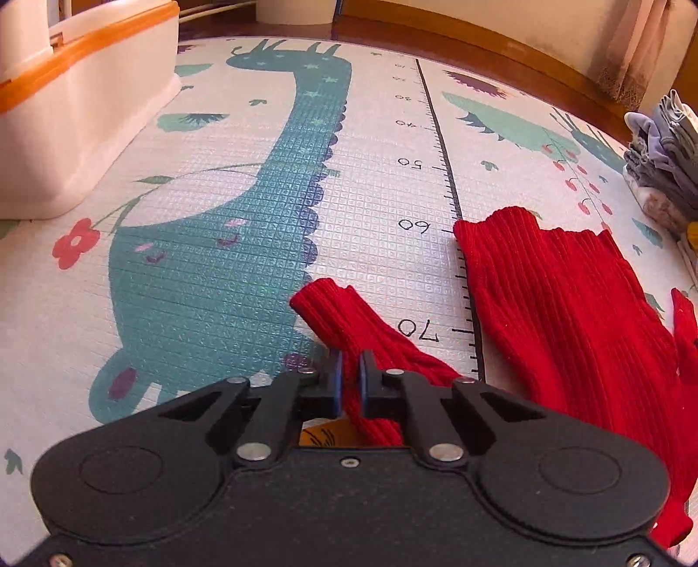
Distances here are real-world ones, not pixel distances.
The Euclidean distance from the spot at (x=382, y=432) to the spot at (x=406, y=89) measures 53.3 cm.
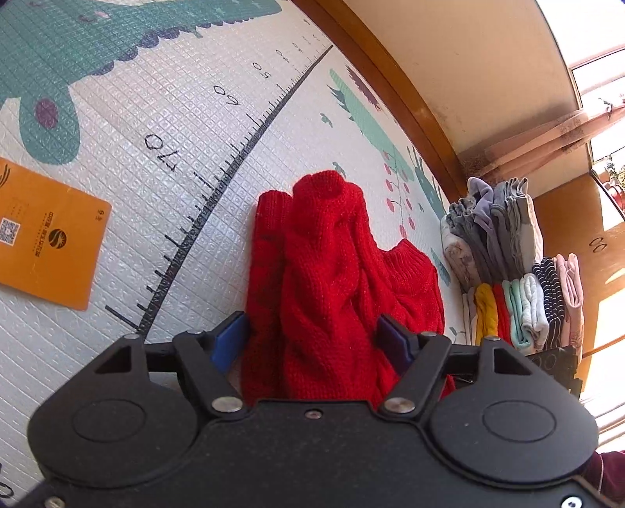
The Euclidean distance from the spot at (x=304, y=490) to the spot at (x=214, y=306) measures 12.7 cm.
